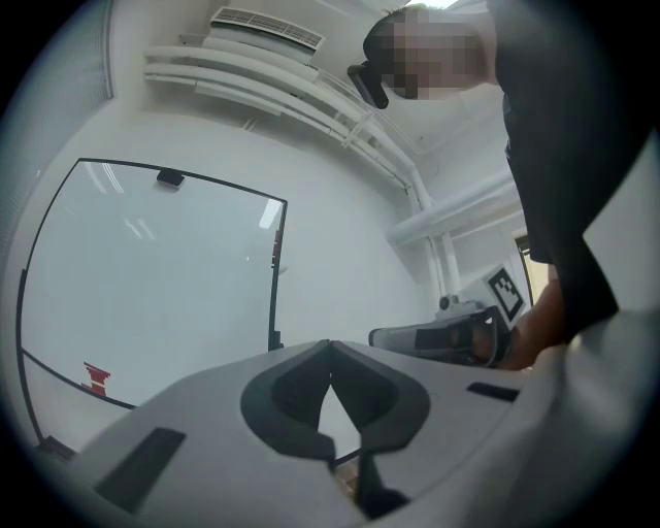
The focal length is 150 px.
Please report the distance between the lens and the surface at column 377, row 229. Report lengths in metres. 1.60
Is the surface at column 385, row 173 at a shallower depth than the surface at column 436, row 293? no
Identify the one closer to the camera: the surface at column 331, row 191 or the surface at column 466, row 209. surface at column 466, row 209
